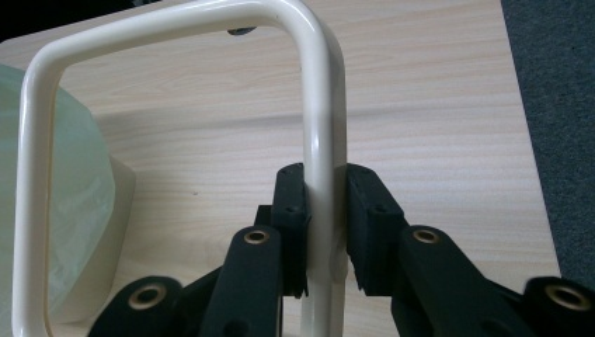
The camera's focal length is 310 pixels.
Is it the point at x=500, y=253 or the point at x=409, y=275 that's farther from the camera?

point at x=500, y=253

Looking at this photo, what's the depth of the point at x=183, y=188? Use centimeters. Digits only.

27.2

Which one is closer up, the point at x=382, y=169 or the point at x=560, y=164?

point at x=382, y=169

What distance separates the point at x=156, y=153 from the camera? Use centimeters. Digits only.

30.3

From where this photo was taken, how far away is the point at x=526, y=238? Use centimeters. Digits only.

17.5

Judging from the image, how far is the point at x=382, y=169 from the point at x=500, y=253? Use centimeters. Digits only.

8.7

